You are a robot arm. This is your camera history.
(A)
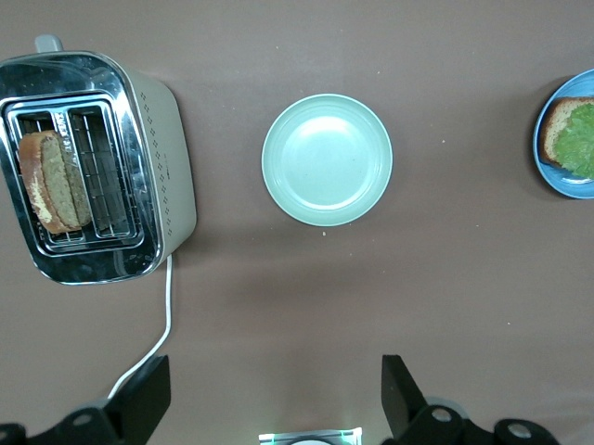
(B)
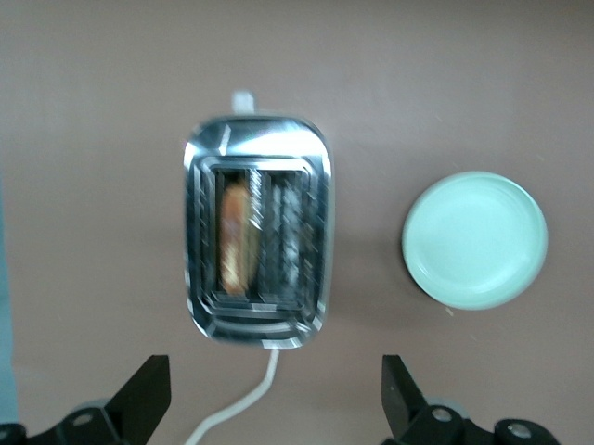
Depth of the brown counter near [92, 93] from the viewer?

54.5 cm

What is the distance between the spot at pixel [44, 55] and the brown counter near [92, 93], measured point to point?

9.0 cm

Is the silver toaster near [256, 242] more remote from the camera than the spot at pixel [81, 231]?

no

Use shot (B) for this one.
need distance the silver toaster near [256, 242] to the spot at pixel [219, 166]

8.7 cm

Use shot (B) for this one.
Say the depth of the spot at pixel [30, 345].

62.2 cm

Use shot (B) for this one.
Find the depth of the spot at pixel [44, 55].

54.2 cm

